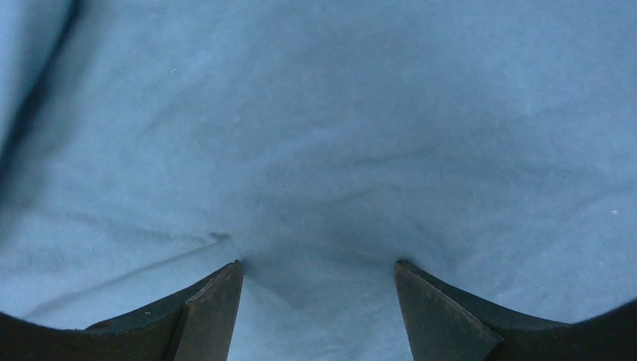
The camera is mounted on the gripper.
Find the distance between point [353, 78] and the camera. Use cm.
approximately 12.4 cm

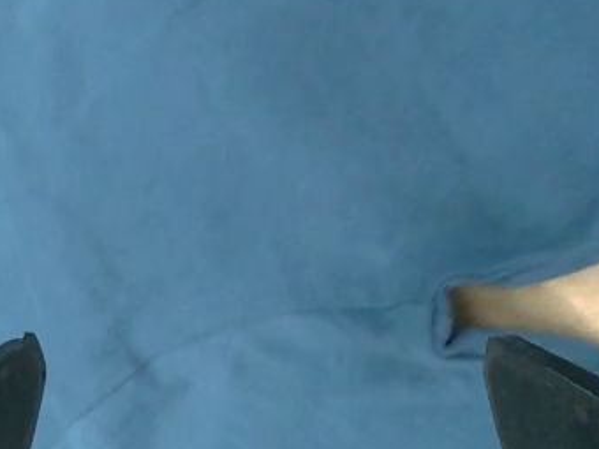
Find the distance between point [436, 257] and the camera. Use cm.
approximately 20.9 cm

